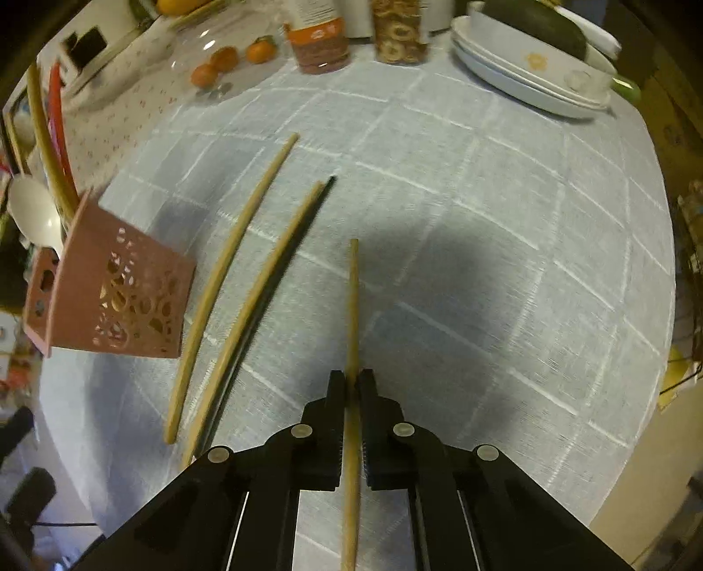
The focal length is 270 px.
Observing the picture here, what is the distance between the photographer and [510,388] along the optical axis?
0.389 feet

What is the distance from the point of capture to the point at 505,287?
0.129 meters

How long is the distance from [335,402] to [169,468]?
0.155 meters

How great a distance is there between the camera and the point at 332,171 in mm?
159

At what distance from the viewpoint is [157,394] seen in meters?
0.148

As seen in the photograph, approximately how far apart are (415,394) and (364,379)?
32 mm

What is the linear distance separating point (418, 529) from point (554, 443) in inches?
4.66

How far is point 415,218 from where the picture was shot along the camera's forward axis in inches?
5.69

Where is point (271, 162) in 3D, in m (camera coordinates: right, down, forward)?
(-0.059, -0.106, 0.170)

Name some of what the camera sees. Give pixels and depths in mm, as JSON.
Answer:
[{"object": "pale blue checked cloth", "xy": [505, 246], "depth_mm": 133}]

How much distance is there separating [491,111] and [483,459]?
0.773 feet

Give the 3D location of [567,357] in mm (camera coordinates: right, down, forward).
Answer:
(121, 27, 115)

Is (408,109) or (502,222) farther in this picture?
(408,109)

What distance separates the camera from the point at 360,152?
0.524 feet

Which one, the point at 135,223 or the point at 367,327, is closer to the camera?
the point at 367,327

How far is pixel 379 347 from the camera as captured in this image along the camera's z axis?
0.133 m

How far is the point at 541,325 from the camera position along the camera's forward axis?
12.2 centimetres

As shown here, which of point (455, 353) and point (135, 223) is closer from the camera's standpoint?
point (455, 353)
